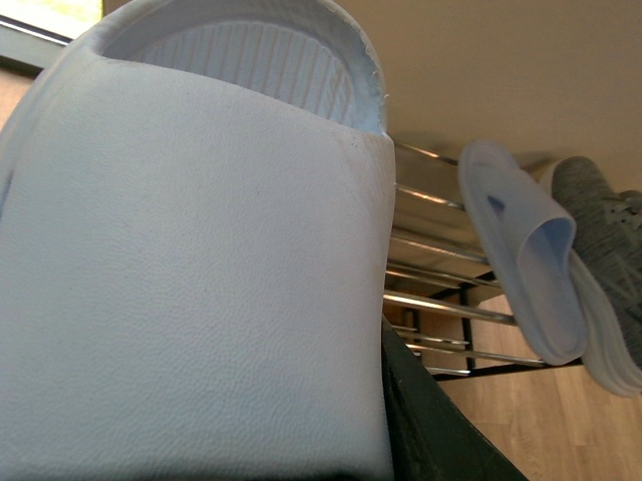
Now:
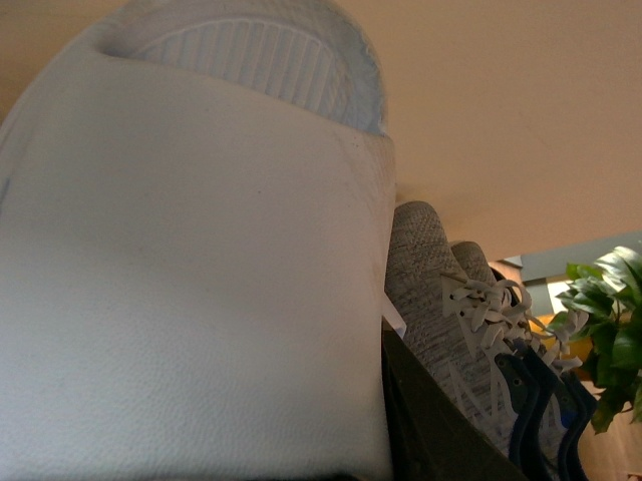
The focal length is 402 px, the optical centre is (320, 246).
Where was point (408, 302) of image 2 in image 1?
[577, 218]
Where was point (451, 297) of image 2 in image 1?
[612, 211]
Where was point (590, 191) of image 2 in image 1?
out of view
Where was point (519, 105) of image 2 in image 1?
out of view
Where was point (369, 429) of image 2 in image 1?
on the gripper
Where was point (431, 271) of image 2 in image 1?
[594, 197]
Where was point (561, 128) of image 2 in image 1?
out of view
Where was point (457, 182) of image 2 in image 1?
[612, 139]
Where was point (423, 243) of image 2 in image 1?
[585, 180]
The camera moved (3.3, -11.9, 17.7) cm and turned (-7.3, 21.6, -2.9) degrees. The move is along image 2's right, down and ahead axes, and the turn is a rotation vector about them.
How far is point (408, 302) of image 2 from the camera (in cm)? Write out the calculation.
Same point in image 1: (577, 218)
Lens distortion: small
Without the rotation = (577, 218) rotated by (7.3, -21.6, 2.9) degrees = (402, 181)
Parallax in y = 181 - 302 = -121 px
Pixels from centre = 181 - 246 = -65 px
Depth = (focal length × move down - pixels from centre × move ahead) / parallax = (402 × (-11.9) - (-65) × 17.7) / (-121) = (-4783.8 - (-1150.5)) / (-121) = -3633.3 / (-121) = 30.0 cm
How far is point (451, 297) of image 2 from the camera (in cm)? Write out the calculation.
Same point in image 1: (612, 211)
Lens distortion: small
Without the rotation = (612, 211) rotated by (7.3, -21.6, 2.9) degrees = (428, 178)
Parallax in y = 178 - 297 = -119 px
Pixels from centre = 178 - 246 = -68 px
Depth = (focal length × move down - pixels from centre × move ahead) / parallax = (402 × (-11.9) - (-68) × 17.7) / (-119) = (-4783.8 - (-1203.6)) / (-119) = -3580.2 / (-119) = 30.1 cm
